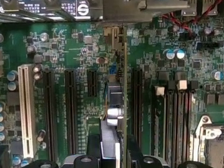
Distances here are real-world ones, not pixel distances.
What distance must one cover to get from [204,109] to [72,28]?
0.485ft

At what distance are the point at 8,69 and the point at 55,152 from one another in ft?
0.303

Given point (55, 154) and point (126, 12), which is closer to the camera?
point (126, 12)

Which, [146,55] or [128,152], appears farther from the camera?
[146,55]

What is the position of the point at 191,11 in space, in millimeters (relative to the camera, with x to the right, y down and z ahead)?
(67, -61, 209)

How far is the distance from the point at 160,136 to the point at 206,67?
7.8cm

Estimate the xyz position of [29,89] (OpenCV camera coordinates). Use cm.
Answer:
(-7.4, 0.4, 21.6)

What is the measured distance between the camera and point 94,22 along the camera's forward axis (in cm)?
22.0

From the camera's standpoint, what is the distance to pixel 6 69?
0.725 feet

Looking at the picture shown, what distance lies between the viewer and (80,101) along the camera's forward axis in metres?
0.234

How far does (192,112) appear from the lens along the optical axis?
244 mm

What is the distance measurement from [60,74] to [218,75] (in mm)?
146

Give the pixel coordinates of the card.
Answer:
(114, 101)

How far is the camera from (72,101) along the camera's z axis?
0.229 metres

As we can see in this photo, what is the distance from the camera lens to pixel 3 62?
217mm

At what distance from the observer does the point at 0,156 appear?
216mm

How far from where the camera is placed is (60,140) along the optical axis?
0.781 ft

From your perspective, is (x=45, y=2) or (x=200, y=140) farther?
(x=200, y=140)

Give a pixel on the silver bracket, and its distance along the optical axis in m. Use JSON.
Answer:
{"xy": [135, 5], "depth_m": 0.119}
